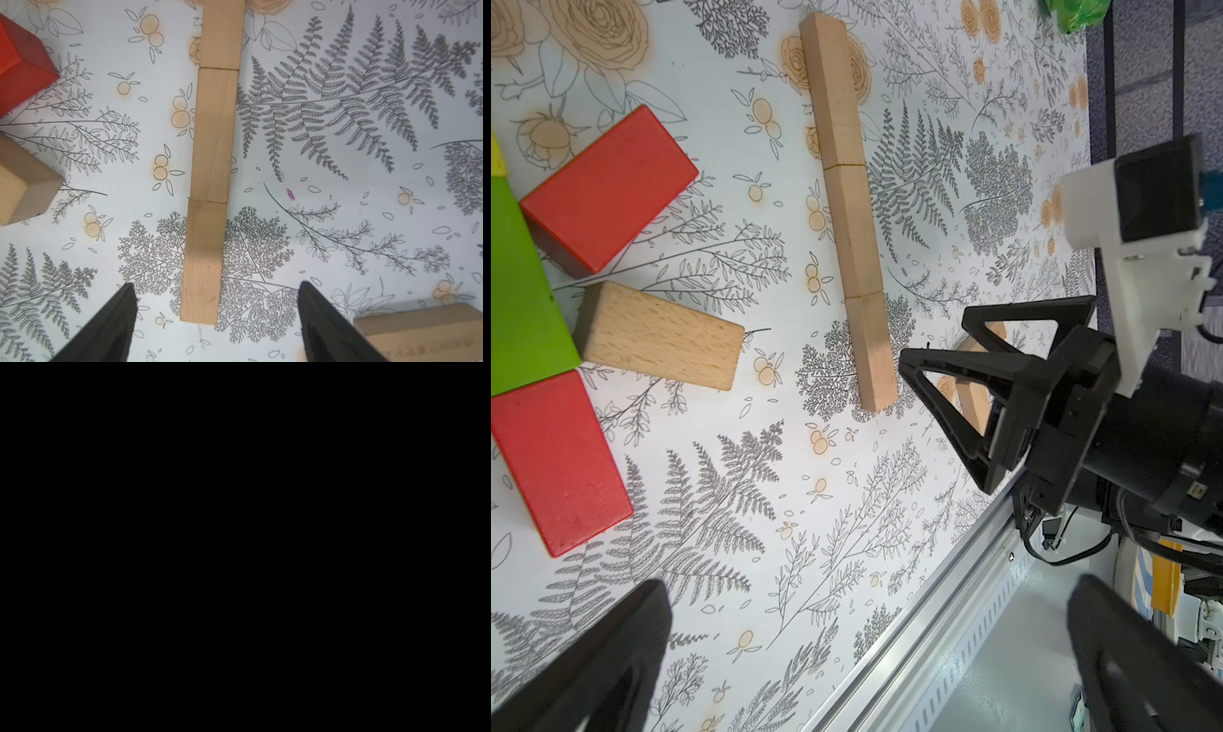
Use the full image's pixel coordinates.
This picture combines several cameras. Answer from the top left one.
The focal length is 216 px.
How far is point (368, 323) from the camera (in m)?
0.14
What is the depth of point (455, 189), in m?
0.14
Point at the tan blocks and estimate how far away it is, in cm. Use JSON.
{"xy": [216, 134], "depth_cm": 13.1}
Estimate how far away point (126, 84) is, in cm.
14.6
